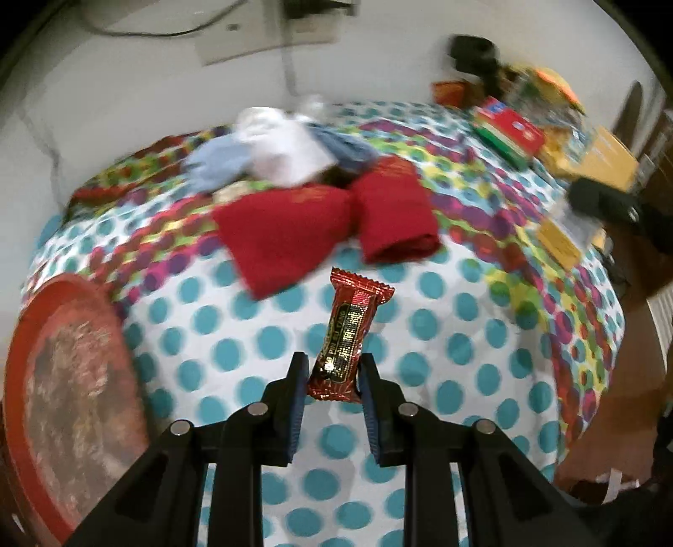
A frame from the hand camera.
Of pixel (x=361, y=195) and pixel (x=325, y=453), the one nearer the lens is pixel (x=325, y=453).
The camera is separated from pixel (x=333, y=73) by 0.266 m.
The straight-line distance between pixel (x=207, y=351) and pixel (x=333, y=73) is 0.370 m.
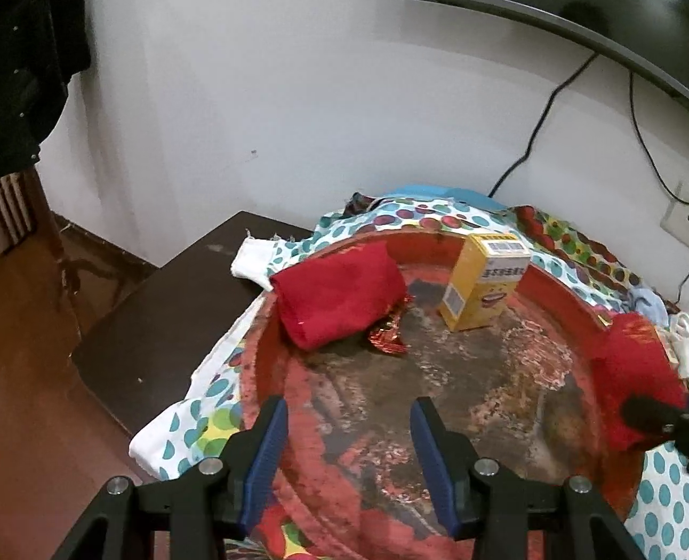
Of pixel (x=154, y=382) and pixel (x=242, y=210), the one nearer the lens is pixel (x=154, y=382).
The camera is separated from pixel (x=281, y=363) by 0.231 m.
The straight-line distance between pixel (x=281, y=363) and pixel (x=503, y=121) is 0.419 m.
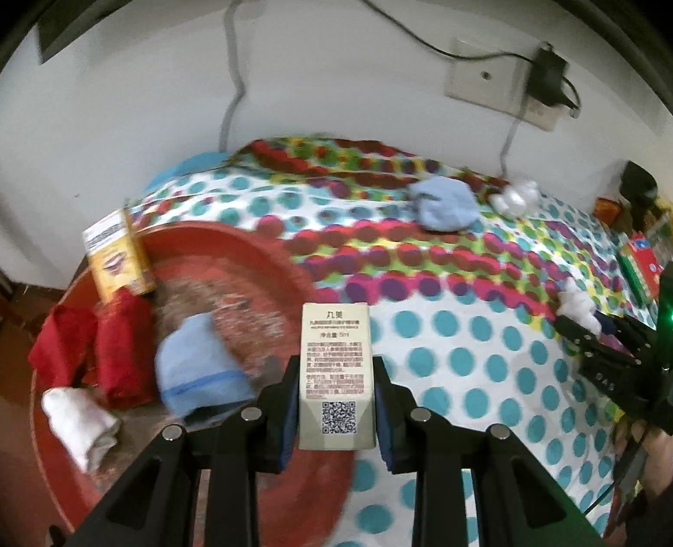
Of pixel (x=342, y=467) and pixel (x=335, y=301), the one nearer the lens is pixel (x=342, y=467).
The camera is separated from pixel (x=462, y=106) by 0.254 m.
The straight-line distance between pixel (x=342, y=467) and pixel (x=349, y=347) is 0.073 m.
